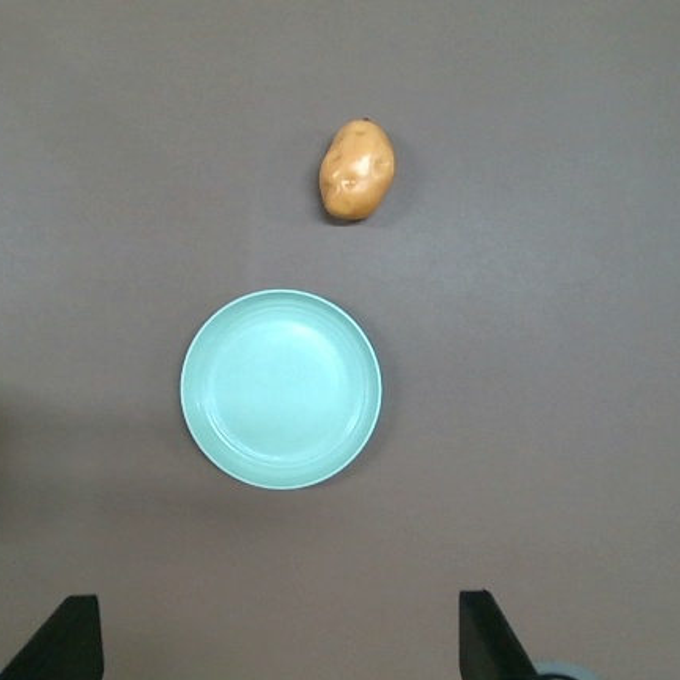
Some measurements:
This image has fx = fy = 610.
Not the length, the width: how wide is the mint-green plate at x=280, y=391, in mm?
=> Close to 198 millimetres.
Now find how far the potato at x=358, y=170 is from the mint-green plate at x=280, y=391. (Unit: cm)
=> 22.4 centimetres
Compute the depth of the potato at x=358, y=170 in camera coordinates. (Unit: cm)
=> Somewhere near 55.3 centimetres.
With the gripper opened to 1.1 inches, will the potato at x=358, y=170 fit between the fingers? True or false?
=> False.
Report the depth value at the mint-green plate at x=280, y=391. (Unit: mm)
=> It's about 613 millimetres away.
